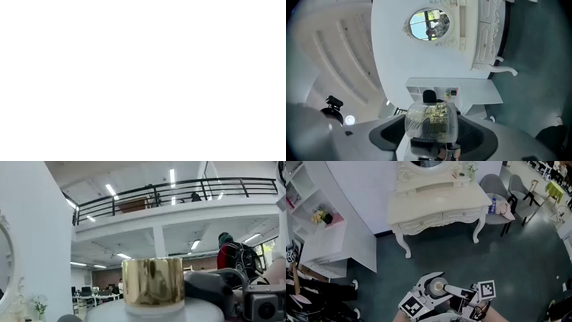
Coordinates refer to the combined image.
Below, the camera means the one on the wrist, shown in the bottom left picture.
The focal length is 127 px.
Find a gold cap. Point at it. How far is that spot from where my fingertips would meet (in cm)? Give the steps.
Where the fingertips would meet: pixel (162, 316), depth ≈ 11.0 cm
Gold cap: pixel (152, 281), depth ≈ 6.9 cm
Forward = object depth - fingertip depth = 6.9 - 11.0 = -4.1 cm
Right of the fingertips ≈ -0.9 cm
Down from the fingertips ≈ -4.0 cm
Straight-line distance = √(forward² + right² + down²) = √((-4.1)² + (-0.9)² + (-4.0)²) = 5.8 cm
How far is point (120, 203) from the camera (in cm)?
358.8
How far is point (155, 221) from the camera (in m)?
3.159
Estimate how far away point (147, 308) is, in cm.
6.8
